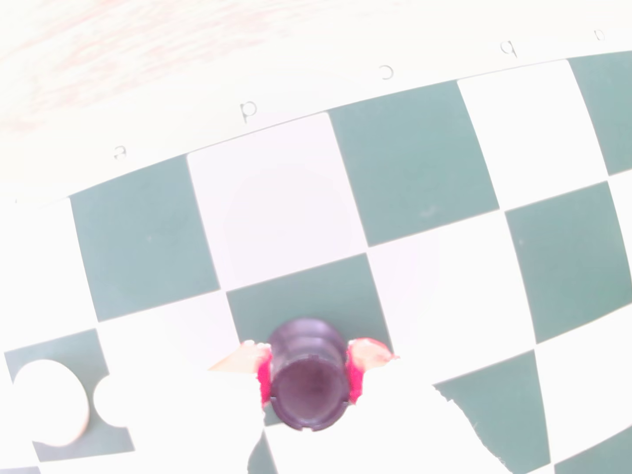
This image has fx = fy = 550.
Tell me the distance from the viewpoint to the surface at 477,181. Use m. 0.137 m
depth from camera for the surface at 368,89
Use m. 0.140 m
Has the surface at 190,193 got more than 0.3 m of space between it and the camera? No
